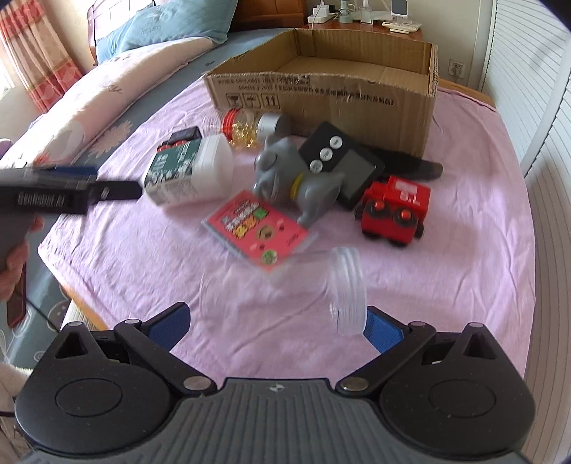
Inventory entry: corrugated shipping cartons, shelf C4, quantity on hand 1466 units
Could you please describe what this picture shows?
A black robotic gripper is in the foreground over a bed, where an open cardboard box and an assortment of small objects are laid out.
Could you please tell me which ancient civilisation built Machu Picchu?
The Inca
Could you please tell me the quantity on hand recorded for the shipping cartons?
1466 units
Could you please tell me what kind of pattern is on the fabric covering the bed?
It has a pattern of small, light marks scattered across it.
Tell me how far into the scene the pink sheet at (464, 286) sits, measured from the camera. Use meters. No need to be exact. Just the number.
0.16
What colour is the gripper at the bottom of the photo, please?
Black
